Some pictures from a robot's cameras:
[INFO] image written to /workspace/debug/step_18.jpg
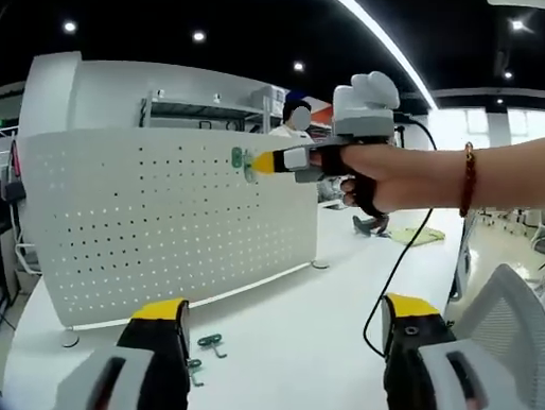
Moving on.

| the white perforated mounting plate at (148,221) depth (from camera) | 0.37 m. |
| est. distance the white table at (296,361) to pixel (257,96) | 3.37 m. |
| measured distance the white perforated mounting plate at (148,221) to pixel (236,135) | 0.25 m. |
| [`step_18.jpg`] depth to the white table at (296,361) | 0.29 m. |
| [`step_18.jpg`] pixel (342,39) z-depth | 2.53 m. |
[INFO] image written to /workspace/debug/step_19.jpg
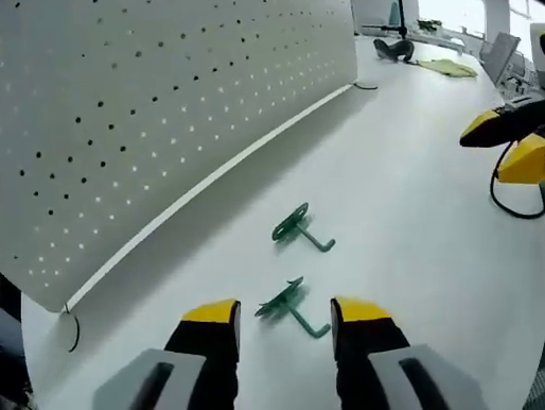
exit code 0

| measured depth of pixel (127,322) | 0.16 m. |
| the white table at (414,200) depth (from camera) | 0.19 m. |
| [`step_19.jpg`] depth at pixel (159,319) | 0.16 m. |
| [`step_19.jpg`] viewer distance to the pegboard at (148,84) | 0.17 m. |
